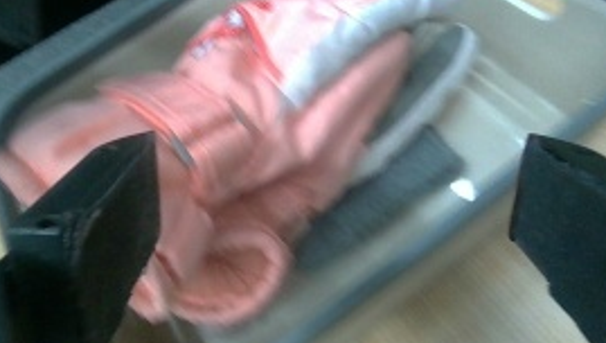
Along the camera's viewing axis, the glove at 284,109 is 0.18 meters out.
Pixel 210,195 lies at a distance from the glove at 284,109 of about 0.04 meters.
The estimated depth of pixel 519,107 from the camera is 0.27 meters.
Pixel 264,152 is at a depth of 0.18 meters.
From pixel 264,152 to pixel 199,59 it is 0.04 meters.
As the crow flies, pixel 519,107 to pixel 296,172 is 0.15 meters.
